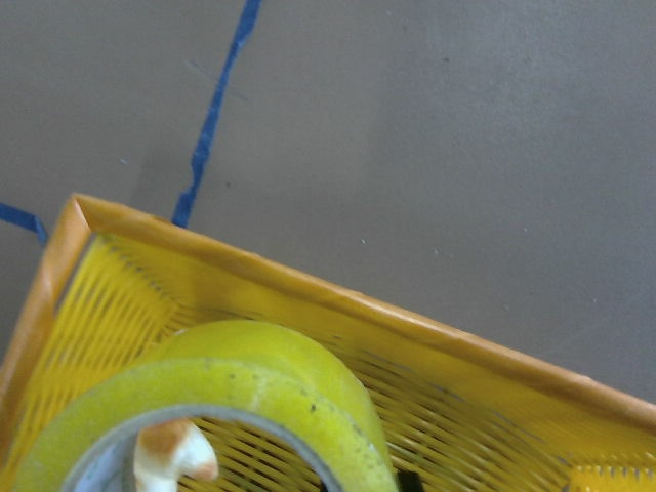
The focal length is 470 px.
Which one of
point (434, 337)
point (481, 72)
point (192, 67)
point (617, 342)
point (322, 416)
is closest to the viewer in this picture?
point (322, 416)

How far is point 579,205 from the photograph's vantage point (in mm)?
240

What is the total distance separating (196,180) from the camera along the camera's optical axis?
0.273 meters

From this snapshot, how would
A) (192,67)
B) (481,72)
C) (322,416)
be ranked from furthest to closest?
(192,67), (481,72), (322,416)

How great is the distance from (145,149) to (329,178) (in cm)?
11.2

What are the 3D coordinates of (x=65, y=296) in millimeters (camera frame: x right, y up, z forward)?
(-116, -23, 208)

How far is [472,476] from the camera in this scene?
22.7 centimetres

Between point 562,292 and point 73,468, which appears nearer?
point 73,468

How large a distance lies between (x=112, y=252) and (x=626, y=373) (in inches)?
9.90

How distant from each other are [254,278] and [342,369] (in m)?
0.079

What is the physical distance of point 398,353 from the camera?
21.2 centimetres

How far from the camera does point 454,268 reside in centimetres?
24.7

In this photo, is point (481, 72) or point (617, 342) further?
point (481, 72)

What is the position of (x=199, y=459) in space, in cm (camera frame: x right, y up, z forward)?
(-6.1, -10.0, 22.1)

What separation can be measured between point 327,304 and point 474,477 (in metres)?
0.119

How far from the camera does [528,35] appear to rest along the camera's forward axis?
25.1 centimetres

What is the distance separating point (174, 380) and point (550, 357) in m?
0.199

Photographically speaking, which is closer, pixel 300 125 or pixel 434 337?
pixel 434 337

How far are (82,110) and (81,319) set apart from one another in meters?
0.141

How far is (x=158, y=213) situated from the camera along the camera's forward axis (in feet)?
0.903

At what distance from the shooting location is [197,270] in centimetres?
21.0

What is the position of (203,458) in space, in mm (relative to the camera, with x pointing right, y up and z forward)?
(-59, -101, 222)

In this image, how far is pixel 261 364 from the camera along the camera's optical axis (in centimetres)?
10.2
